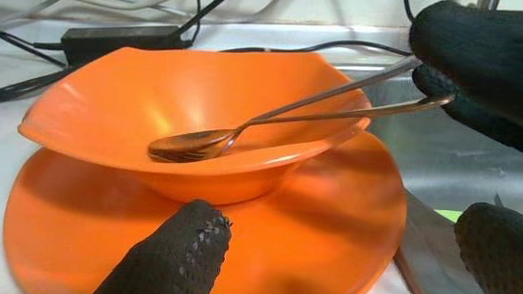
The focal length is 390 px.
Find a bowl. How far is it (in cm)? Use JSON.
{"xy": [134, 97], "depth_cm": 27.0}
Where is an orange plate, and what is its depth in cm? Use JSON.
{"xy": [314, 242], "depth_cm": 21.0}
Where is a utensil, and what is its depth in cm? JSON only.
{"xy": [189, 147], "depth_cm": 25.1}
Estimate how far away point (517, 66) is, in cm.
11.3
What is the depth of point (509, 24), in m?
0.12
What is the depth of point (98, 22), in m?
0.49
